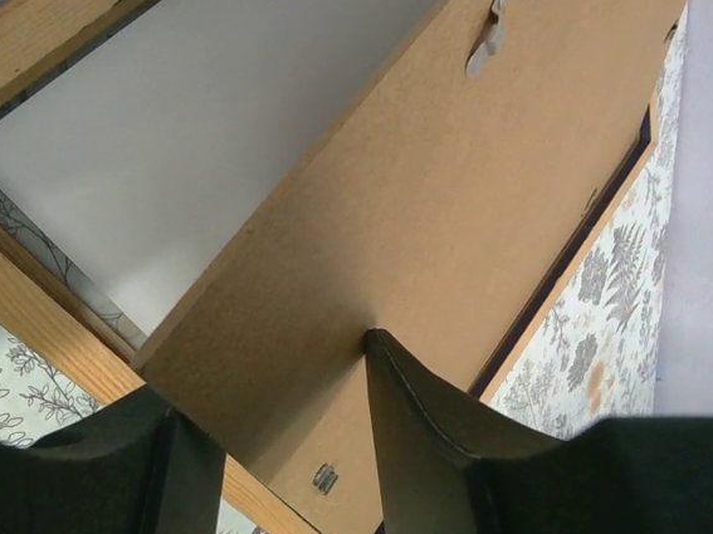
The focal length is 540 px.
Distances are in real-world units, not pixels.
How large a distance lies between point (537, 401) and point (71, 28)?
1.522 ft

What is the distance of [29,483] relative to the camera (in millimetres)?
41

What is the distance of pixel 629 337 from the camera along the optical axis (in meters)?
0.64

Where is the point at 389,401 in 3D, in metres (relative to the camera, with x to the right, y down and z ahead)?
(0.006, 0.025, 0.102)

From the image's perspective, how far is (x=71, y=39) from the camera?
0.15 m

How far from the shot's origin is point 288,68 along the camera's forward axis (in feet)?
0.70

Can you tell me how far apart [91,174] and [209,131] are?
0.05 metres

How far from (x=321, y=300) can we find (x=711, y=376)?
30.58 inches

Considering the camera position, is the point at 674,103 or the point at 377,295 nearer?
the point at 377,295

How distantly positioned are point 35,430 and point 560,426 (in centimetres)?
50.2

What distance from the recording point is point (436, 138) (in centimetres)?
13.6

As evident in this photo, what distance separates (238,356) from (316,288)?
0.076ft

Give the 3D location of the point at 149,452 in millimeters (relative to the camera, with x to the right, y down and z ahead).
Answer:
(-24, 22, 61)

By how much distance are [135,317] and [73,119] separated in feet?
0.23

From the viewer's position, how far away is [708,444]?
35 millimetres

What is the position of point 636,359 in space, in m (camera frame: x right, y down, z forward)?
(0.342, 0.114, 0.690)

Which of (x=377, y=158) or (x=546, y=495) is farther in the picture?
(x=377, y=158)

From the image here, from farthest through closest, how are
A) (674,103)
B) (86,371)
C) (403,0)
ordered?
(674,103), (403,0), (86,371)

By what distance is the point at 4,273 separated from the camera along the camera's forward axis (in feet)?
0.48

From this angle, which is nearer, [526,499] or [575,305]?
[526,499]

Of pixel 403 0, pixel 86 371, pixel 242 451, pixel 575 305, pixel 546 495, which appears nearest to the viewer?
pixel 546 495

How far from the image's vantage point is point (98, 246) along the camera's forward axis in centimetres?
17.7

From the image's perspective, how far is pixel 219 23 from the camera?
0.19m
